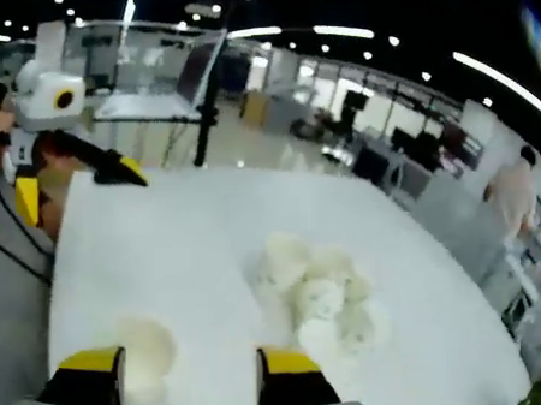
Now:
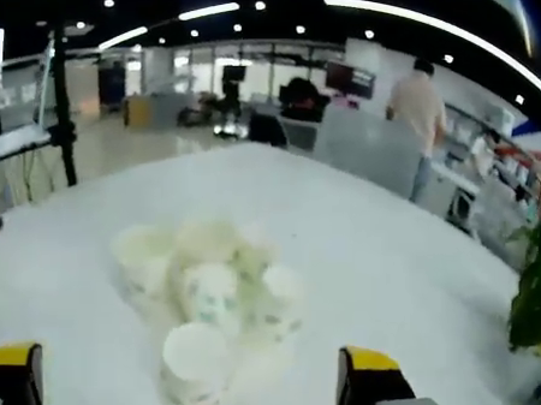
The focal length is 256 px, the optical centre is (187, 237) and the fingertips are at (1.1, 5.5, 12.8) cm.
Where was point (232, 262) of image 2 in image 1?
[343, 287]
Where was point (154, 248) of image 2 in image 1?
[296, 256]
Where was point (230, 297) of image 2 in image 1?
[337, 312]
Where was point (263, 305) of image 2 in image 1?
[355, 326]
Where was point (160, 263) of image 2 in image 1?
[297, 269]
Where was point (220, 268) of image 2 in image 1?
[336, 288]
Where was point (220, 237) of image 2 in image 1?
[342, 265]
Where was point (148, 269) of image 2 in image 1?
[286, 270]
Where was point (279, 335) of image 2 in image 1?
[357, 350]
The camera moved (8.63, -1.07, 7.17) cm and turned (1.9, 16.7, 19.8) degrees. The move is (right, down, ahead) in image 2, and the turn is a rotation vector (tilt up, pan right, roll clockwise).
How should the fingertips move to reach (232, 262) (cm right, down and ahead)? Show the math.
Same point in image 1: (343, 287)
Lens distortion: too large to triangulate
Depth by eye ≈ 28.2 cm
Right of the camera = (x − centre x) × depth / focal length = (232 − 187) × 28.2 / 256 = 5.0 cm
Down from the camera = (y − centre y) × depth / focal length = (262 − 237) × 28.2 / 256 = 2.8 cm
From the fingertips = (right, down, depth) − fingertips = (5.0, 2.8, 28.2) − (1.1, 5.5, 12.8) = (3.9, -2.7, 15.4) cm
Between the fingers? no
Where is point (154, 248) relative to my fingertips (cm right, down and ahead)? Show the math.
Same point in image 1: (296, 256)
Lens distortion: too large to triangulate
Depth by eye ≈ 28.5 cm
Right of the camera = (x − centre x) × depth / focal length = (154 − 187) × 28.5 / 256 = -3.7 cm
Down from the camera = (y − centre y) × depth / focal length = (248 − 237) × 28.5 / 256 = 1.2 cm
From the fingertips = (right, down, depth) − fingertips = (-3.7, 1.2, 28.5) − (1.1, 5.5, 12.8) = (-4.8, -4.3, 15.7) cm
Between the fingers? no
